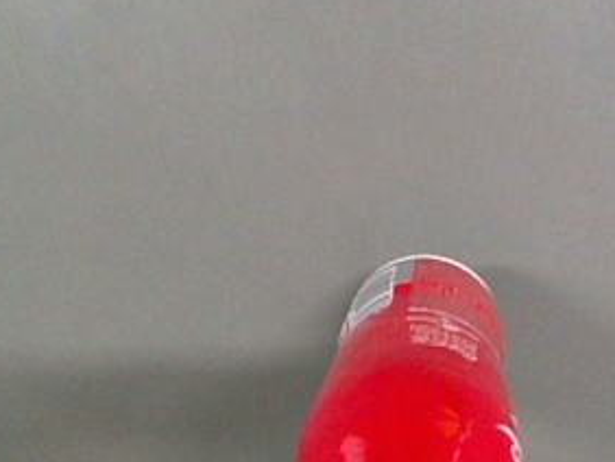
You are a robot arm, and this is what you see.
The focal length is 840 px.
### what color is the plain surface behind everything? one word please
gray

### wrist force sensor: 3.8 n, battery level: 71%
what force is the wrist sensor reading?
the wrist force sensor reads 3.8 n.

### I'm trying to figure out if the surface at (x=347, y=53) or the bottle at (x=404, y=423) is closer to the camera. Which?
the bottle at (x=404, y=423)

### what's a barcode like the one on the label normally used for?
it's scanned to identify the product, like at a store checkout.

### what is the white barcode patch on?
the side of the red container

### How distant is the bottle at (x=404, y=423) from the surface at (x=315, y=334), in cm?
17 centimeters

